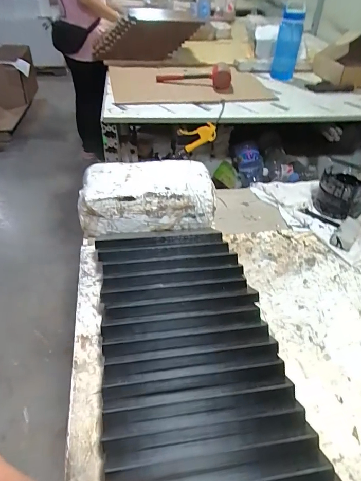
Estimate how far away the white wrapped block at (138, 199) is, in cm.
62.9
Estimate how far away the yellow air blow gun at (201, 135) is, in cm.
118.7
